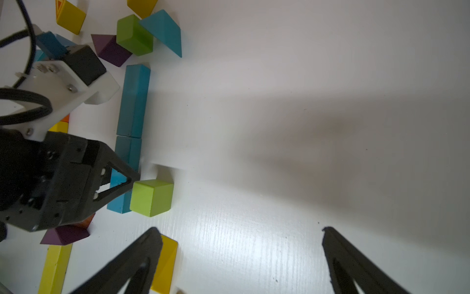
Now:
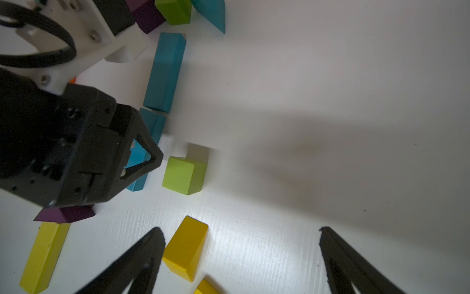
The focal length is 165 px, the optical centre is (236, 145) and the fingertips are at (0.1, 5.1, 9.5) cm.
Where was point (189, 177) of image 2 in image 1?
[150, 200]
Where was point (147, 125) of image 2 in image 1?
[119, 152]
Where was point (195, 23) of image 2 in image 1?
[158, 50]
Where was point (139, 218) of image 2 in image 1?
[123, 237]
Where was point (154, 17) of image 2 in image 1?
[120, 53]
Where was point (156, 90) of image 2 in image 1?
[126, 120]
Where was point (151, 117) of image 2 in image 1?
[126, 143]
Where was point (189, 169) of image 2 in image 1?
[149, 193]
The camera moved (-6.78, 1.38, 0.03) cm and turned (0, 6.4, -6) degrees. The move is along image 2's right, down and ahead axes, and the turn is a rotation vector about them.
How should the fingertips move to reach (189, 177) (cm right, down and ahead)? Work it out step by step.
Match in image 1: (150, 200)
Lens distortion: small
Corrected for the turn = (150, 200) rotated by (0, -6.4, 6) degrees = (119, 193)
Disparity in x = 119 - 189 = -70 px
Pixels from centre = 119 - 236 = -117 px
Depth = (focal length * move right - pixels from centre * move ahead) / disparity = (165 * (-6.78) - (-117) * 0.03) / (-70) = (-1118.7 - (-3.51)) / (-70) = -1115.19 / (-70) = 15.9 cm
Right of the camera ~ -4.6 cm
Down from the camera ~ 2.9 cm
Offset = (right, down, depth) - fingertips = (-4.6, 2.9, 15.9) - (0.1, 5.1, 9.5) = (-4.7, -2.2, 6.4) cm
Is that point where the fingertips would close? no
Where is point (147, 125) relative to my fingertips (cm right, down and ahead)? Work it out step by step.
Match in image 1: (119, 152)
Lens distortion: small
Corrected for the turn = (119, 152) rotated by (0, -6.4, 6) degrees = (89, 138)
Disparity in x = 89 - 147 = -58 px
Pixels from centre = 89 - 236 = -147 px
Depth = (focal length * move right - pixels from centre * move ahead) / disparity = (165 * (-6.78) - (-147) * 0.03) / (-58) = (-1118.7 - (-4.41)) / (-58) = -1114.29 / (-58) = 19.2 cm
Right of the camera ~ -10.4 cm
Down from the camera ~ -2.2 cm
Offset = (right, down, depth) - fingertips = (-10.4, -2.2, 19.2) - (0.1, 5.1, 9.5) = (-10.5, -7.3, 9.7) cm
Is that point where the fingertips would close? no
